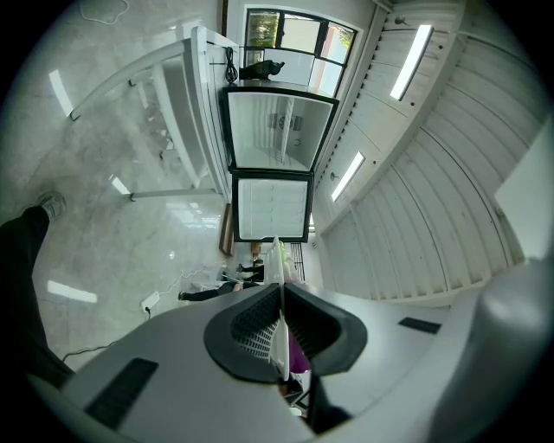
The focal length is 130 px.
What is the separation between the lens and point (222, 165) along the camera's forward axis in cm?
60.0

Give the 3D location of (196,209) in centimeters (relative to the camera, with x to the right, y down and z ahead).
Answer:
(-121.8, -14.3, 174.8)

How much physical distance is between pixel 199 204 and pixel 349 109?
3814mm

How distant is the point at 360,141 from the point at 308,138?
2.521 m

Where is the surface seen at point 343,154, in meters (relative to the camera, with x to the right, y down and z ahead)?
(1.653, -1.663, 2.941)

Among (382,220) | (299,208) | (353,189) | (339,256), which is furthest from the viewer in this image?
(339,256)

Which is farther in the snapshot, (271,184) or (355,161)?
(355,161)

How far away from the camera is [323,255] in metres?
3.622

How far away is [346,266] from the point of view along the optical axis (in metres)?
2.787

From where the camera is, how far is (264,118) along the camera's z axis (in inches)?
25.20

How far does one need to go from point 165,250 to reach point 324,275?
354.4 centimetres

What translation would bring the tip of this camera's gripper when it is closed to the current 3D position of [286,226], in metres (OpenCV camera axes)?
(0.043, -0.012, 0.673)

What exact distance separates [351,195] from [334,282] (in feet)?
7.639

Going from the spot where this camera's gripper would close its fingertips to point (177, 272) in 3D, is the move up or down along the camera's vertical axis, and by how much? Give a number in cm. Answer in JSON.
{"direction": "down", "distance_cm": 55.2}

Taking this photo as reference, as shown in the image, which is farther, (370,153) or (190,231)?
(370,153)

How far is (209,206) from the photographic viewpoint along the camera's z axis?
2.250 metres

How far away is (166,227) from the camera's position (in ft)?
3.601

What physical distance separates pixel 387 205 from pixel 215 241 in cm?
322.3

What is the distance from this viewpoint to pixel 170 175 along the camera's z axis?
3.552 ft

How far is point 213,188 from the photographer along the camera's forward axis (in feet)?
2.403

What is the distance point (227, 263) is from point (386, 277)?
342.9 centimetres

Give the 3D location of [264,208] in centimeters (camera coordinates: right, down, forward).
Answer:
(-8.0, -6.5, 74.1)

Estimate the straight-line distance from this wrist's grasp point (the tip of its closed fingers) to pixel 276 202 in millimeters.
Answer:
651

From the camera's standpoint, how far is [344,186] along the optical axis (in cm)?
240.6

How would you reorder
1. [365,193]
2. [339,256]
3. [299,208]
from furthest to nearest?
[339,256] → [365,193] → [299,208]

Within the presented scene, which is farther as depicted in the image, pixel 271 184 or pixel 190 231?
pixel 190 231

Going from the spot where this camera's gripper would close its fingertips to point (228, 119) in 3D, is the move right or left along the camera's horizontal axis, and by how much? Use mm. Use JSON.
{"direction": "left", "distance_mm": 225}
